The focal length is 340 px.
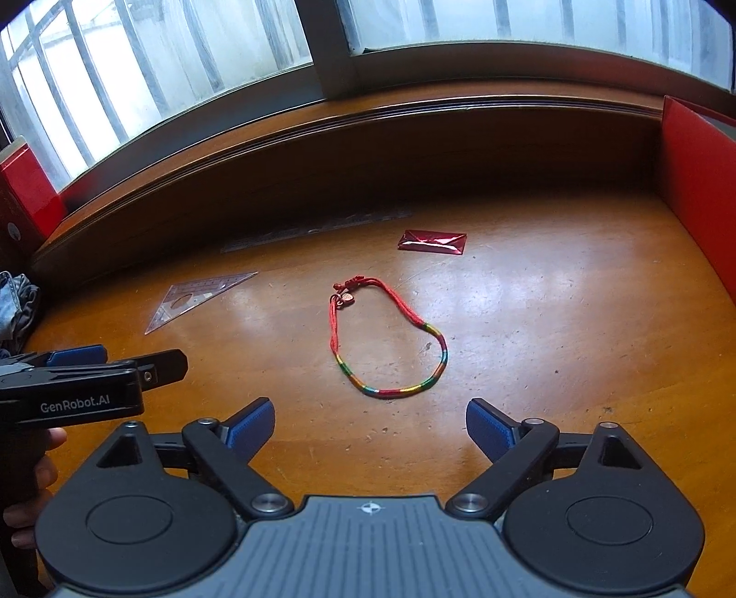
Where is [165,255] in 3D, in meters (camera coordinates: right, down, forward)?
(-0.279, -0.089, 0.393)

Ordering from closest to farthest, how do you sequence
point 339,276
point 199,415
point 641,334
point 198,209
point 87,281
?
1. point 641,334
2. point 199,415
3. point 339,276
4. point 198,209
5. point 87,281

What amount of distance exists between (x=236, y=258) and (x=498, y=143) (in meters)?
0.30

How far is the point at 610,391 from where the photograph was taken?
0.510 ft

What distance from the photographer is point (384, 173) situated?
32.9cm

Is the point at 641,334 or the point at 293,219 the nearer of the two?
the point at 641,334

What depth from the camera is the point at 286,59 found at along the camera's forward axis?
0.37m

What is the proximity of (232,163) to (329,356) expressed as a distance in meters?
0.24

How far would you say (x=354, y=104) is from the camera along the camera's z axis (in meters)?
0.31

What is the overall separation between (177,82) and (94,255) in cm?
31.4

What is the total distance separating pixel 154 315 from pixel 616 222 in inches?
18.26

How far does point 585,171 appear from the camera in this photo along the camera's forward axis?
0.952ft

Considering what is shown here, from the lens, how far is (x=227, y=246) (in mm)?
353

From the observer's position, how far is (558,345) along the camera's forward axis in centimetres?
18.3

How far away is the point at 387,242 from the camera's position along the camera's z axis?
283 mm

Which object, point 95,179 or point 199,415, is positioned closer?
point 199,415

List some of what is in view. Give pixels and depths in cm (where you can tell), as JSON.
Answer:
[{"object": "red box wall", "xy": [699, 184]}, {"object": "small red foil packet", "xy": [433, 242], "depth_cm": 26.8}]

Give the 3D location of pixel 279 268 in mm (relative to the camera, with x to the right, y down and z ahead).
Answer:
(-84, -49, 298)
